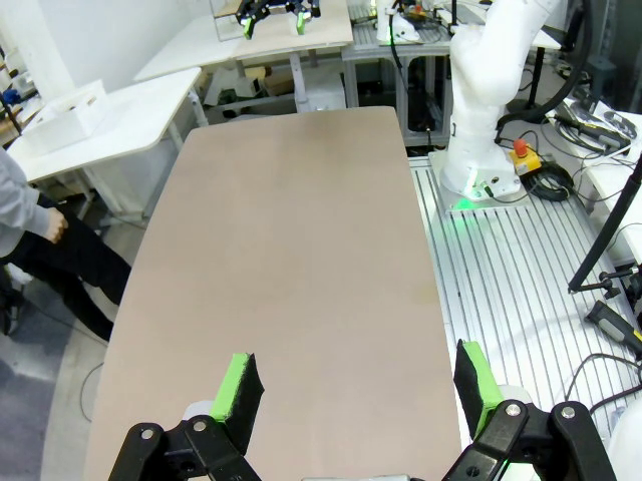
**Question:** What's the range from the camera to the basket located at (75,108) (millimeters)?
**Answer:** 1069

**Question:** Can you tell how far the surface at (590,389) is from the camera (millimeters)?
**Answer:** 542

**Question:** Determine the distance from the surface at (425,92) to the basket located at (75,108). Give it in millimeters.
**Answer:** 2283

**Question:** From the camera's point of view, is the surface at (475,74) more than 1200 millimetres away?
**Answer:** no

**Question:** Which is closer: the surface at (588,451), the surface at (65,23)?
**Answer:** surface at (588,451)

